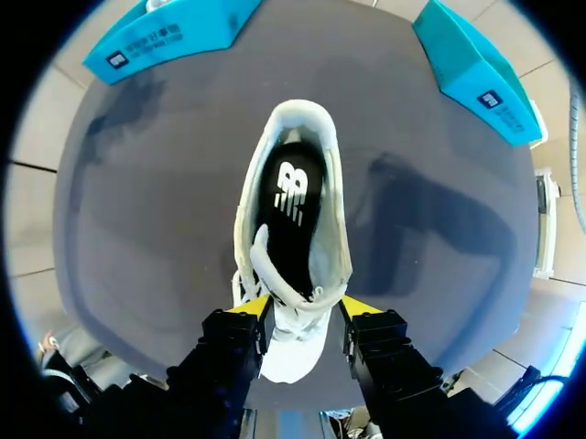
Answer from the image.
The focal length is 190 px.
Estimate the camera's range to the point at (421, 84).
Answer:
Roughly 242mm.
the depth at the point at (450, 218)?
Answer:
Roughly 247mm.
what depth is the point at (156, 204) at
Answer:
Around 206mm.
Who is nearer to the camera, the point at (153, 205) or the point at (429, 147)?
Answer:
The point at (153, 205) is closest.
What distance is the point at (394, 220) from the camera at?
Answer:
Its depth is about 236mm.
